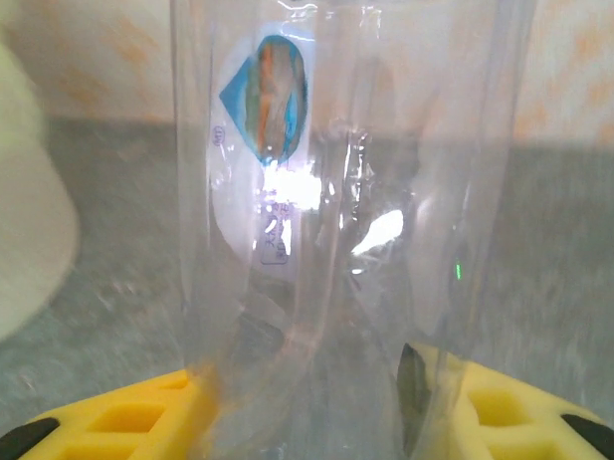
Checking: how far is the surface at (584,252) from my camera right now (inches)? Use a full sentence.
Answer: The z-distance from the camera to the surface at (584,252) is 19.0 in.
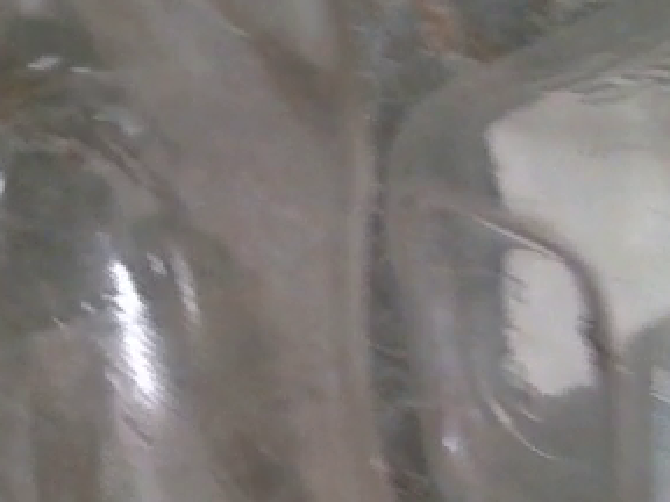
Checking: how far is the surface at (182,435) from my camera right now (inches)? Use a full sentence.
Answer: The z-distance from the camera to the surface at (182,435) is 5.6 in.
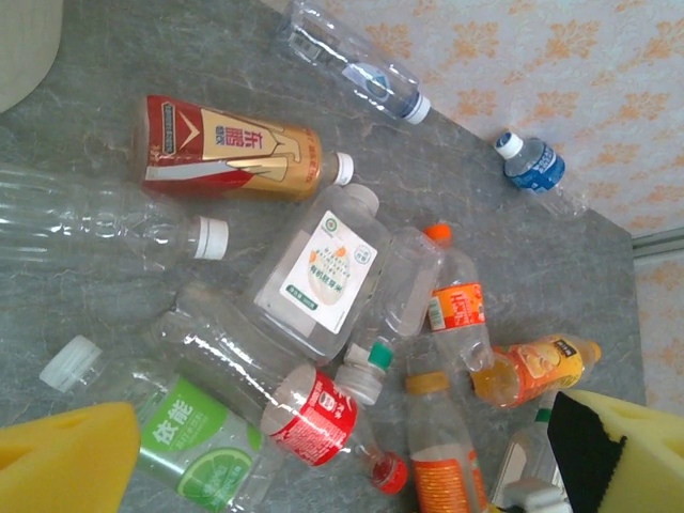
Checking: how far is the surface at (575,83) from my camera right now (inches)? Use a full sentence.
Answer: The z-distance from the camera to the surface at (575,83) is 18.8 in.
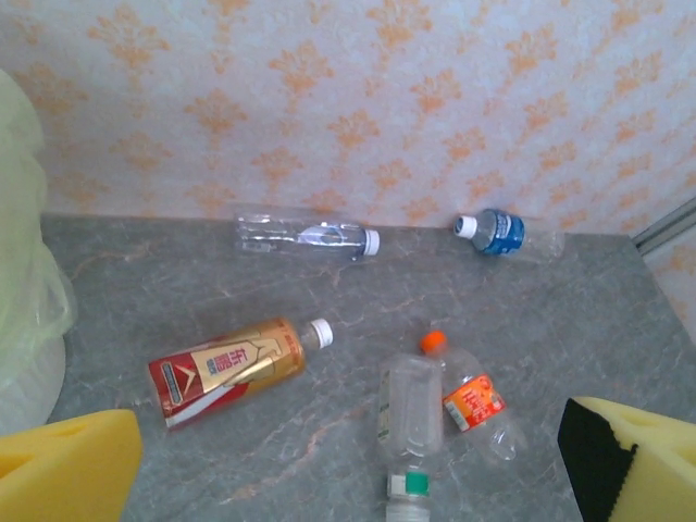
Checking: how far is the surface at (260,318) from my camera right now (inches)? Use a full sentence.
Answer: The z-distance from the camera to the surface at (260,318) is 19.3 in.
